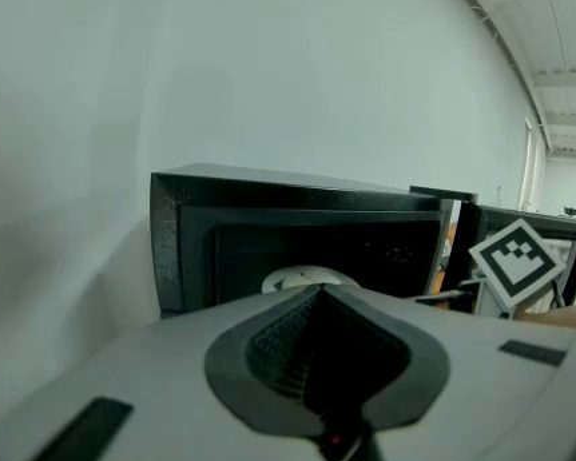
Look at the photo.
plate in frame = Yes
